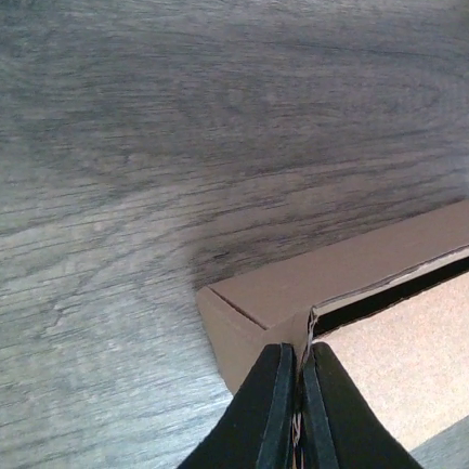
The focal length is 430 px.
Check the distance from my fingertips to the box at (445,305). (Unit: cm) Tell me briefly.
Approximately 6.4 cm.
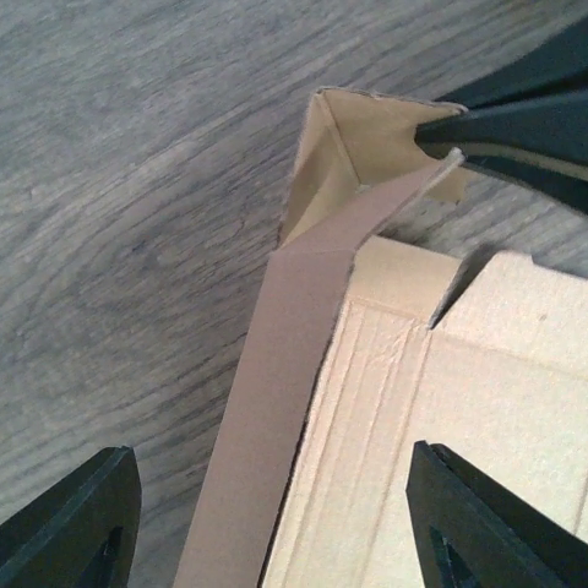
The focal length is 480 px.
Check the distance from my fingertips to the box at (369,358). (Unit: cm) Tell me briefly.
Approximately 14.6 cm.
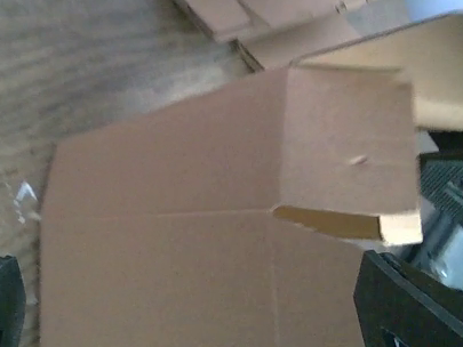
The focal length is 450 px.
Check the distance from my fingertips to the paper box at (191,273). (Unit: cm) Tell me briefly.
Approximately 6.8 cm.
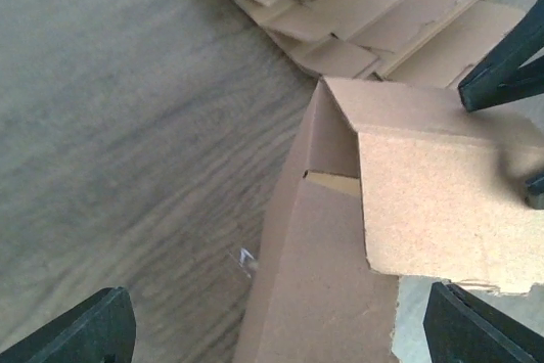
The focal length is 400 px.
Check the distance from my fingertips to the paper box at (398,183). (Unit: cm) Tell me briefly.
Approximately 6.1 cm.
